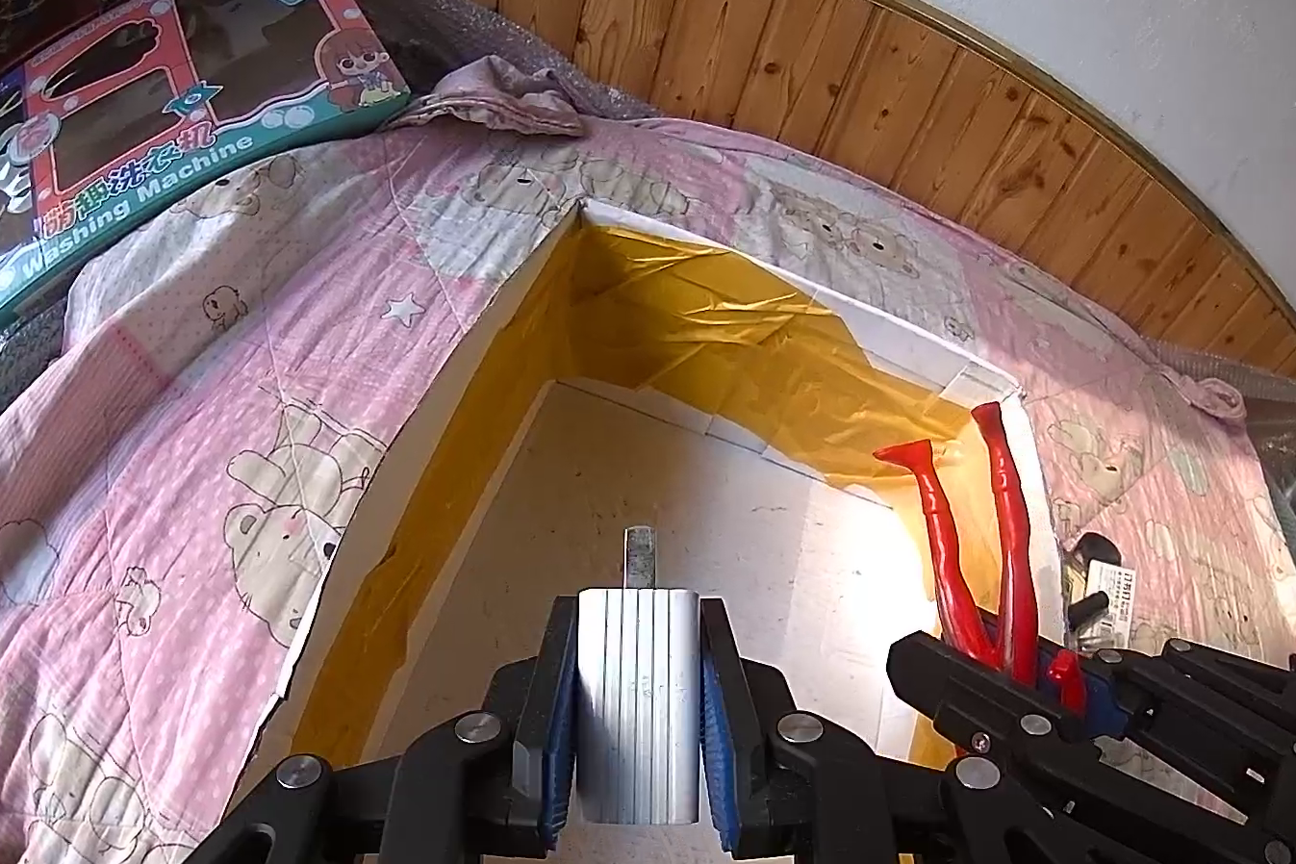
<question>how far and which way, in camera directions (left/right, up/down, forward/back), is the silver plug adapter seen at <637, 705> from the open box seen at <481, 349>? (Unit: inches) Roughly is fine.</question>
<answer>right: 2 inches, down: 3 inches, back: 4 inches</answer>
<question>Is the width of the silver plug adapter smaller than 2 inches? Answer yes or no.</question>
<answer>yes</answer>
